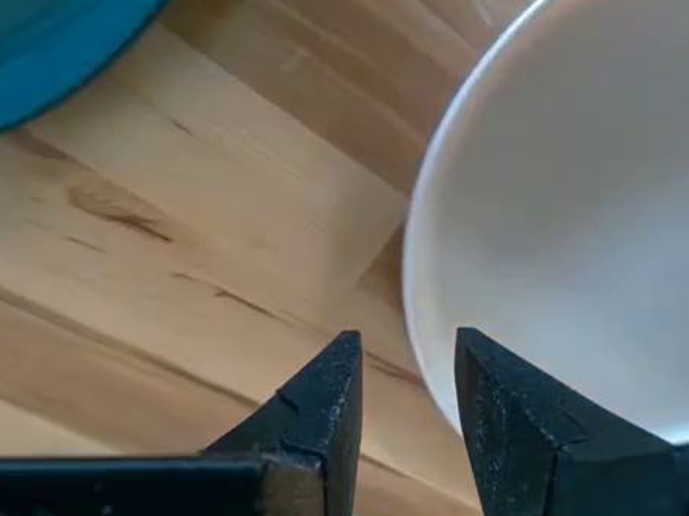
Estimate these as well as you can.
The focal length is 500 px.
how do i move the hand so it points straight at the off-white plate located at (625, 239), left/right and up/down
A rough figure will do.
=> Right 8cm, up 1cm.
